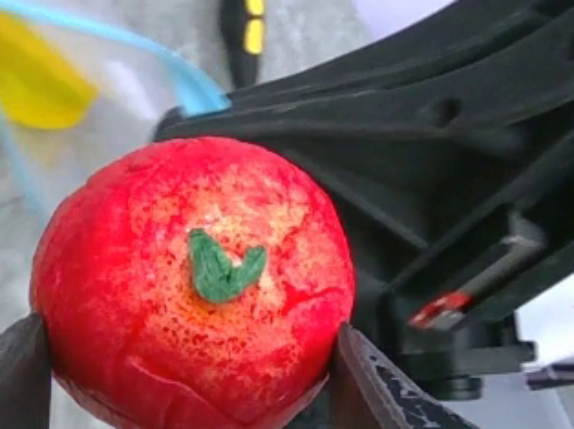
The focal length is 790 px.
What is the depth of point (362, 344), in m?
0.131
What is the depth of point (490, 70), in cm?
17.9
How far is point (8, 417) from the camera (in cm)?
11.1
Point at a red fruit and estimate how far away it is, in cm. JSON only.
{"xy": [189, 271], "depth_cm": 12.9}
